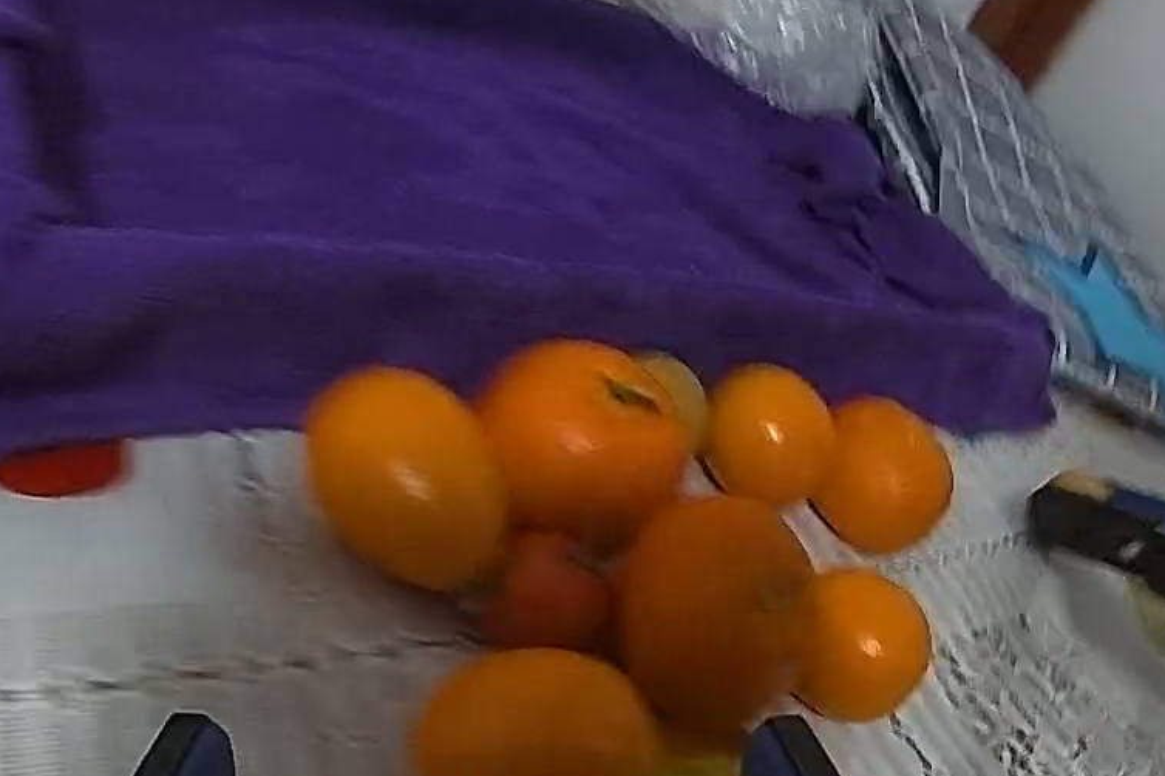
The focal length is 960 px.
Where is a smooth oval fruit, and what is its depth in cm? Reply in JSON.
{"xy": [535, 750], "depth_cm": 12.7}
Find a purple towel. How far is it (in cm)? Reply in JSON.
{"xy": [243, 164], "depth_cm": 23.4}
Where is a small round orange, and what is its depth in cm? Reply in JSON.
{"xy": [887, 484], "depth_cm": 21.4}
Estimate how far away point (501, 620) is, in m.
0.160
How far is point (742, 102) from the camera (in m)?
0.384
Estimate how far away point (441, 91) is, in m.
0.310
